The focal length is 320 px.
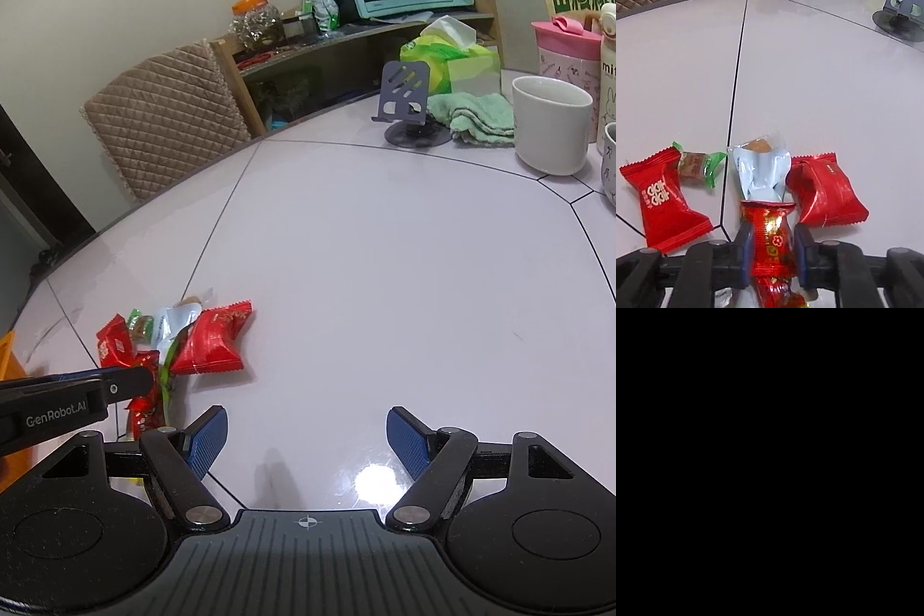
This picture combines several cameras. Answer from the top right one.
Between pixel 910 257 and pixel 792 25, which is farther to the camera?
pixel 792 25

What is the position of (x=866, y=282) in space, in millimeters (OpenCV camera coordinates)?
(25, 34, 75)

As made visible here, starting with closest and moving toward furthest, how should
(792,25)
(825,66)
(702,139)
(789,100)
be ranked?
(702,139) → (789,100) → (825,66) → (792,25)

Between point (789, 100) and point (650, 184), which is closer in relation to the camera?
point (650, 184)

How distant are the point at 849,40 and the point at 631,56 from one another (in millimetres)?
274

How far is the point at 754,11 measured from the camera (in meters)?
0.410

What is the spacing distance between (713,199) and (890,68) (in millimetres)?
264

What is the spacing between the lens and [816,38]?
37.8cm

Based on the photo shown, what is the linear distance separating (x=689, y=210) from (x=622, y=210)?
6.4cm

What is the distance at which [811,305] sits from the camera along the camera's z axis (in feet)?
0.616

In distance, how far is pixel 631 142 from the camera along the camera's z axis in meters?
0.257

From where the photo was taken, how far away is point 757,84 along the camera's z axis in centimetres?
31.3

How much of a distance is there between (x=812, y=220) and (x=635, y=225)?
12.7 cm

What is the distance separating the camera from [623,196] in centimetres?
22.5

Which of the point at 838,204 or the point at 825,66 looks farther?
the point at 825,66

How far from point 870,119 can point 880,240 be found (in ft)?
0.417

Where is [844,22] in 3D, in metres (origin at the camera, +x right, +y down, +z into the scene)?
(0.106, -0.187, 0.413)

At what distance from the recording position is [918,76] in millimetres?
354

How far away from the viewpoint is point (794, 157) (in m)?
0.243

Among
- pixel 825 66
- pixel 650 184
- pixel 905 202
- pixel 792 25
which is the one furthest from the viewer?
pixel 792 25

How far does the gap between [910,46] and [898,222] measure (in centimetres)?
28.2

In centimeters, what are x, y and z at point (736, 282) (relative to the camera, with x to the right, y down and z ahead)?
(-1.1, 4.3, 9.8)

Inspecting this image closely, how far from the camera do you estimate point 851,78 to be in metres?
0.334
